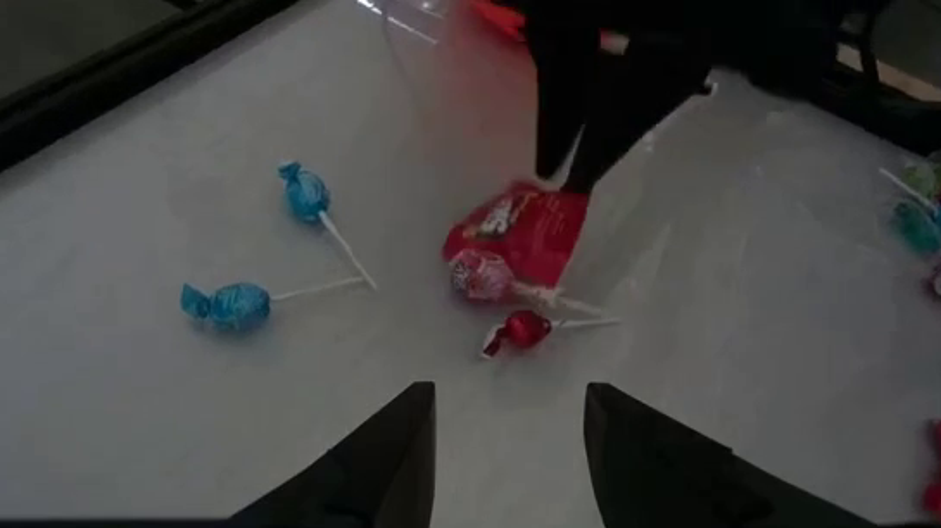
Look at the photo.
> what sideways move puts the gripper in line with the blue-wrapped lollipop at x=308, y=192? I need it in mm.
93 mm left
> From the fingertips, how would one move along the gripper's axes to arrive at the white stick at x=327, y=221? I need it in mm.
85 mm left; 1 mm up; 201 mm forward
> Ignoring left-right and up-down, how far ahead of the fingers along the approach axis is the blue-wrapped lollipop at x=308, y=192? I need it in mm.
198 mm
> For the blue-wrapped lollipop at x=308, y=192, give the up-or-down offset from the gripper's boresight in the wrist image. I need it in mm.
17 mm up
